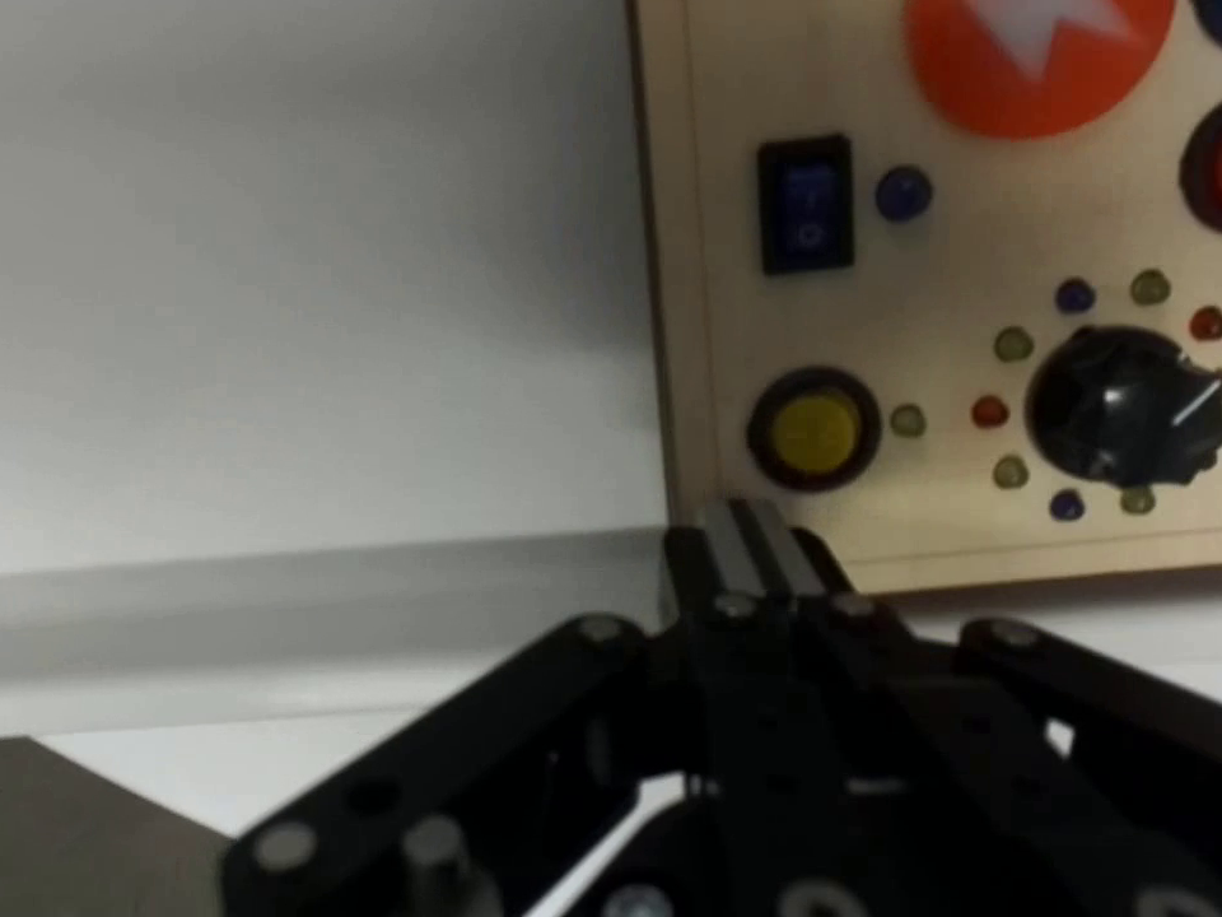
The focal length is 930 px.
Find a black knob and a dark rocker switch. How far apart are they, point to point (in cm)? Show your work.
Black knob: pixel (1129, 404), depth: about 15.1 cm
Dark rocker switch: pixel (808, 203), depth: about 15.2 cm
Difference in the image plane: about 6.1 cm
Depth difference = 15.2 - 15.1 = 0.1 cm
Distance = sqrt(difference in the image plane^2 + depth difference^2) = sqrt(6.1^2 + 0.1^2) = 6.1 cm
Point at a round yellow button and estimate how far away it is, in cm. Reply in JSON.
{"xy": [816, 433], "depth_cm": 16.3}
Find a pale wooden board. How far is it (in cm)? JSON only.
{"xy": [946, 508], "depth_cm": 16.9}
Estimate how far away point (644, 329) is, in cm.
18.6
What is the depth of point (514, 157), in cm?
17.6
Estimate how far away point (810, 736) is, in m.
0.095
